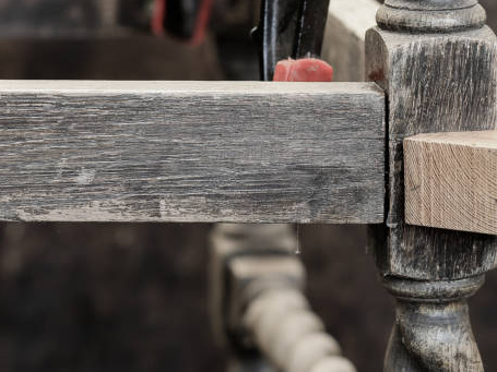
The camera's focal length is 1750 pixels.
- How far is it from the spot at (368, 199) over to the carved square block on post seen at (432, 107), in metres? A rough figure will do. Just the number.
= 0.04
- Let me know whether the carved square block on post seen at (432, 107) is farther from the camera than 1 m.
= Nope.
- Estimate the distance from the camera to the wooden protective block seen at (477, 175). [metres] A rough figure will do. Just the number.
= 0.62
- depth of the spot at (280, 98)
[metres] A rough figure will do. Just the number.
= 0.64
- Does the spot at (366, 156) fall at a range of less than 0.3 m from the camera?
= Nope.
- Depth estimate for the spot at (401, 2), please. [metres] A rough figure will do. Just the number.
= 0.65
